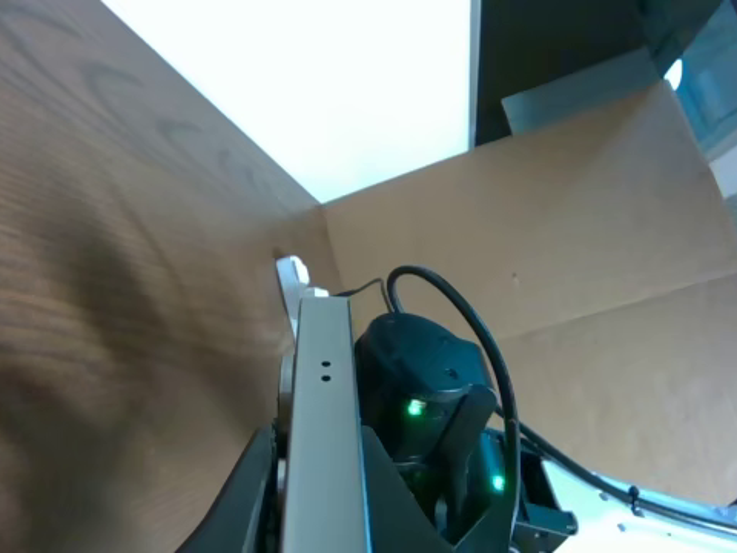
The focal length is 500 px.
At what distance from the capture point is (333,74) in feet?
2.27

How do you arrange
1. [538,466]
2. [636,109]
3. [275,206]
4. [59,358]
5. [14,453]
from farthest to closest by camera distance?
[636,109] → [275,206] → [538,466] → [59,358] → [14,453]

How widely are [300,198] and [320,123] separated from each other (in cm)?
22.2

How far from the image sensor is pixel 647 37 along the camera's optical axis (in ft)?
3.35

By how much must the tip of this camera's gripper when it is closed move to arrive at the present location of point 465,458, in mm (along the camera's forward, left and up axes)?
(151, -55, -54)

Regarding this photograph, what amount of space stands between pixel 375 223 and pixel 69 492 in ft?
2.97

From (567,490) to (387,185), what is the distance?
0.89 m

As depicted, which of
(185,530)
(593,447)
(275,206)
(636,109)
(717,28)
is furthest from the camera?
(717,28)

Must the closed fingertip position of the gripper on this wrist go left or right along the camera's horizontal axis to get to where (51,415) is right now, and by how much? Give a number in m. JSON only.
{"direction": "left", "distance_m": 0.167}

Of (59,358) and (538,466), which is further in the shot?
(538,466)

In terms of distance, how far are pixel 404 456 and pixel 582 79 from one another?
105.9cm

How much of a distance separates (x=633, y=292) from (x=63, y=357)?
39.03 inches

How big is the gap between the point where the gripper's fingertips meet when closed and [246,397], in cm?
43.9

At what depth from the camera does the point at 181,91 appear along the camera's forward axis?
0.57 meters

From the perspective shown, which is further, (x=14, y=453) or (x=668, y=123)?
(x=668, y=123)

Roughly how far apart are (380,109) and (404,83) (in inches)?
2.82

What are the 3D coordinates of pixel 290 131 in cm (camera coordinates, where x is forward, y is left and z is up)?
(81.4, 12.9, 23.9)

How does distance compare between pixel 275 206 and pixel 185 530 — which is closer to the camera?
pixel 185 530

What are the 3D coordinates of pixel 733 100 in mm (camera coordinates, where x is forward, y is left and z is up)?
(2547, -1768, 857)

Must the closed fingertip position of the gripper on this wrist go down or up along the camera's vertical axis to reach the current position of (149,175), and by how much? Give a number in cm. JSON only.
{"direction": "up", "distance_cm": 12.6}

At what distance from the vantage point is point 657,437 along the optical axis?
951 millimetres

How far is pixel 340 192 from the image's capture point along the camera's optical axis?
1140 millimetres

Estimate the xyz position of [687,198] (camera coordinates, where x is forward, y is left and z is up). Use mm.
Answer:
(995, -607, 149)

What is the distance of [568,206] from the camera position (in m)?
1.04

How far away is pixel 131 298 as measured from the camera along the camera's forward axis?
1.197 feet

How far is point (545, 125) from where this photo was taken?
3.519 feet

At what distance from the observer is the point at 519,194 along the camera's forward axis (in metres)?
1.06
